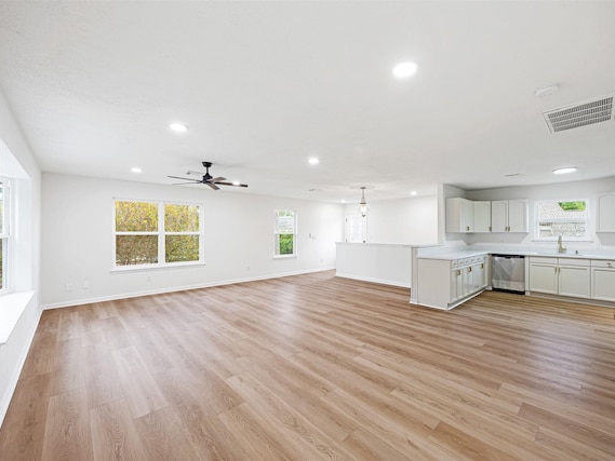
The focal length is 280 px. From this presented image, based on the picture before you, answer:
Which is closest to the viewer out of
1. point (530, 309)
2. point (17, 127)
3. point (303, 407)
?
point (303, 407)

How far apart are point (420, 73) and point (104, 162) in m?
4.75

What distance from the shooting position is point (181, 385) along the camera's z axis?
258cm

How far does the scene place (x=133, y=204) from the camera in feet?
20.4

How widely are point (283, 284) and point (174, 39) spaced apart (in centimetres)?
631

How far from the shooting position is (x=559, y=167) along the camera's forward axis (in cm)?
445

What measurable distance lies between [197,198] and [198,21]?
5925mm

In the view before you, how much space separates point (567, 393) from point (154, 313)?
5470 mm

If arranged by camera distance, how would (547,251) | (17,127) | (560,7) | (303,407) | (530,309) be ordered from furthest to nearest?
1. (547,251)
2. (530,309)
3. (17,127)
4. (303,407)
5. (560,7)

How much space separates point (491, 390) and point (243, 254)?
6.46 m

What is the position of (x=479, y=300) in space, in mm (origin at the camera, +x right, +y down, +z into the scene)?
(3359, 1370, 5282)

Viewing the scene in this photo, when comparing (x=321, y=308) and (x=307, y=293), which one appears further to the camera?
(x=307, y=293)

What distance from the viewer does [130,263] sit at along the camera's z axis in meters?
6.18

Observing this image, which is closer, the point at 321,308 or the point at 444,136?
the point at 444,136

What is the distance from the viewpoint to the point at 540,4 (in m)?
1.27

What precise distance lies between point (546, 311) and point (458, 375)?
324 cm

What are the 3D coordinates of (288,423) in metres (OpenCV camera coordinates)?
(-0.14, 1.41, 2.03)

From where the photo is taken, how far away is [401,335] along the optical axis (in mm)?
3646

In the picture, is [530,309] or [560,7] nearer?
[560,7]

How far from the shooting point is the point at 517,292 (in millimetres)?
5757

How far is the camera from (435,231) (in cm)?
822

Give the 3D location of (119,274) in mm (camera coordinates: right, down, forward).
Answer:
(-3902, 925, 5970)

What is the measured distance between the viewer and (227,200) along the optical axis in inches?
296
